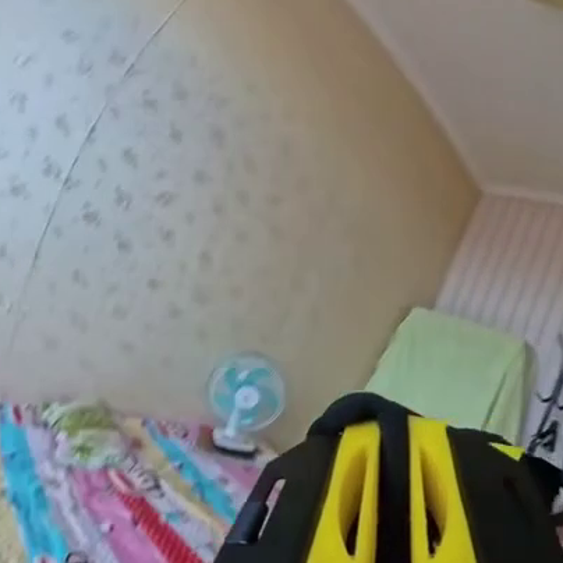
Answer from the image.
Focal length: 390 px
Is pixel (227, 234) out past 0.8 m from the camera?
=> Yes.
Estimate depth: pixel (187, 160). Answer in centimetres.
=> Its depth is about 173.0 cm.
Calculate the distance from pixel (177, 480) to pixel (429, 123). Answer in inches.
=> Looks like 94.4 in.
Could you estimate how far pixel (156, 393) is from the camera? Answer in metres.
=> Depth: 1.765 m.
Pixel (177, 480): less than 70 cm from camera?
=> No.
